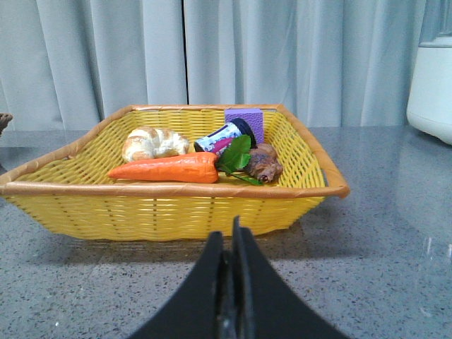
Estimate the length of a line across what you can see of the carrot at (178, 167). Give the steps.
Actual size: about 12.6 cm
Edges: (117, 167), (215, 167)
Size in pixels = 215 - 117 = 98 px
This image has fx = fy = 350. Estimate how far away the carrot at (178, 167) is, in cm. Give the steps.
Depth = focal length * actual size / size in pixels = 350 * 12.6 / 98 = 45.0 cm
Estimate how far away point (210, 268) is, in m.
0.087
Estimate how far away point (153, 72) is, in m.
0.737
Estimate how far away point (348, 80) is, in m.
0.751
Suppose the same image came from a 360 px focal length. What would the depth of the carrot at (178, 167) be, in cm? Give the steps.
Depth = focal length * actual size / size in pixels = 360 * 12.6 / 98 = 46.3 cm
